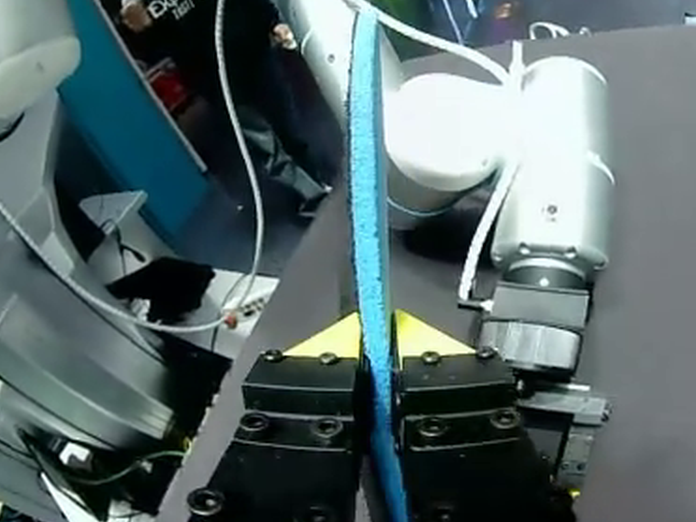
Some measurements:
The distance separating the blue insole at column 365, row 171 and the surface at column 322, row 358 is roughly five centimetres.
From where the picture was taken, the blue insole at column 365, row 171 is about ten centimetres away.
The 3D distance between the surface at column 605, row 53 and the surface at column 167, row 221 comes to two hundred fifty-eight centimetres.
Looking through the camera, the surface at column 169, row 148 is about two hundred forty-nine centimetres away.
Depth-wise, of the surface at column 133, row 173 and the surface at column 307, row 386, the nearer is the surface at column 307, row 386.
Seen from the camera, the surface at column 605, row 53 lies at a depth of fifty-three centimetres.
